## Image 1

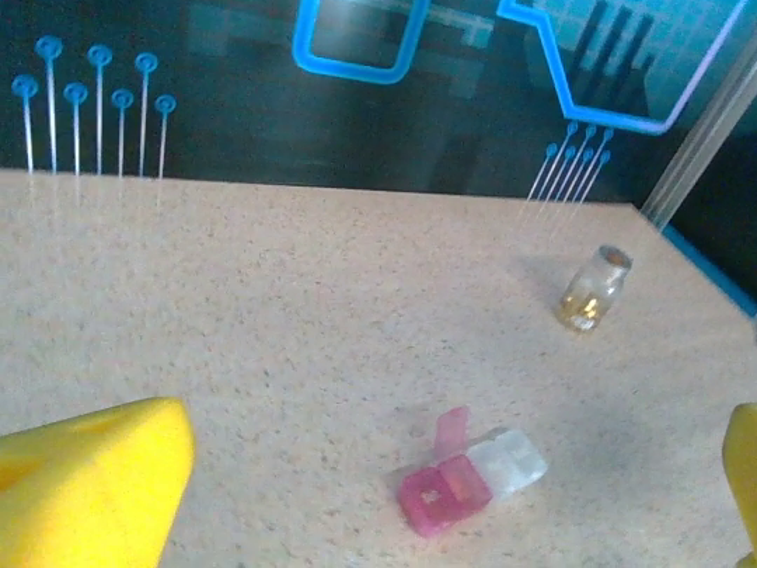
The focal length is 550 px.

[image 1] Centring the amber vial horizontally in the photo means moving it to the left.
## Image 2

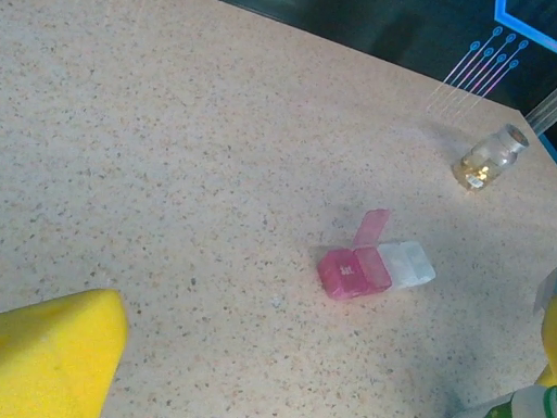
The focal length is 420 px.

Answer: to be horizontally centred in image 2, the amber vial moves left.
